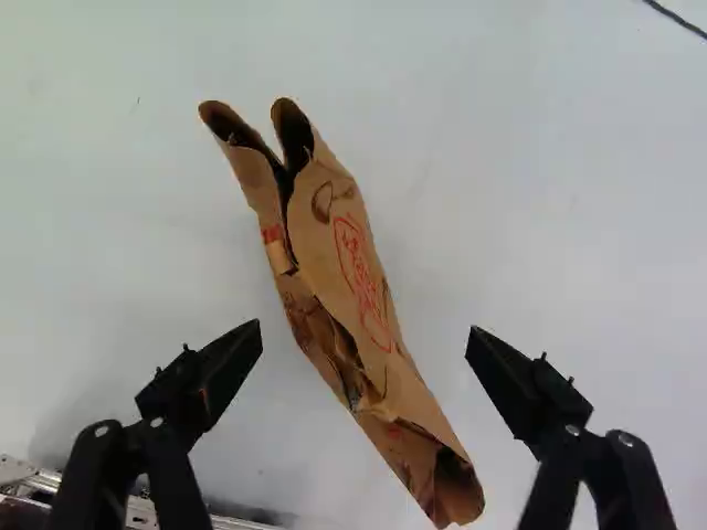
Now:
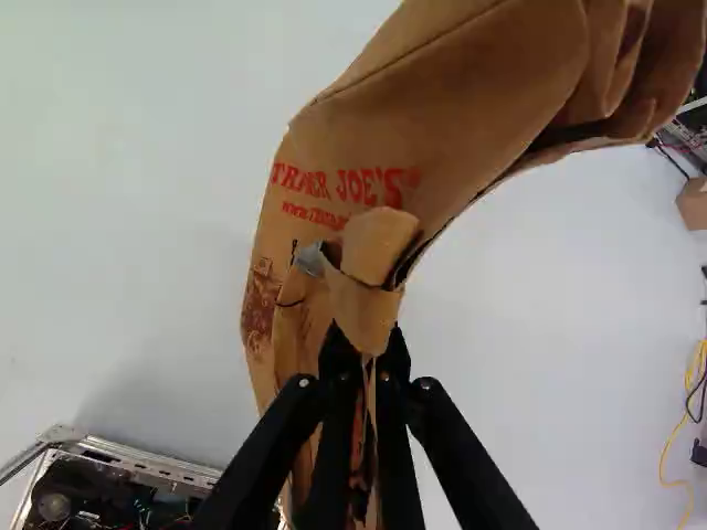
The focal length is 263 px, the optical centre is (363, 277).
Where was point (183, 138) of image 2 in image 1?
[138, 43]
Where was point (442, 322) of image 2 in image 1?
[508, 328]
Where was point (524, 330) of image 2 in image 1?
[611, 339]
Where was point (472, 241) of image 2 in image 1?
[561, 215]
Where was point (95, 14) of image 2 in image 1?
out of view
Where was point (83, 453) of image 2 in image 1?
[32, 494]
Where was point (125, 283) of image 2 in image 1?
[67, 267]
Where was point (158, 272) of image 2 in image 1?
[112, 252]
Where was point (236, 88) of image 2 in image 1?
out of view
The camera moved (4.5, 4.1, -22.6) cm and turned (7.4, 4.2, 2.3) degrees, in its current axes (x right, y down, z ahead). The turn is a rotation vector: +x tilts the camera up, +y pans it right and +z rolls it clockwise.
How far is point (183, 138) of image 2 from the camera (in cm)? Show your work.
Match in image 1: (138, 43)
Lens distortion: too large to triangulate
Depth ≈ 62.5 cm
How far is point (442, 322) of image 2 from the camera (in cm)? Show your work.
Match in image 1: (508, 328)
Lens distortion: small
With the camera's turn undone = (508, 328) rotated by (-7.4, -4.2, -2.3) degrees = (490, 356)
Disparity in x = 490 - 442 = 48 px
Pixels from centre = 490 - 363 = 127 px
Depth = (focal length * move right - pixels from centre * move ahead) / disparity = (263 * 4.5 - 127 * (-22.6)) / 48 = (1183.5 - (-2870.2)) / 48 = 4053.7 / 48 = 84.5 cm
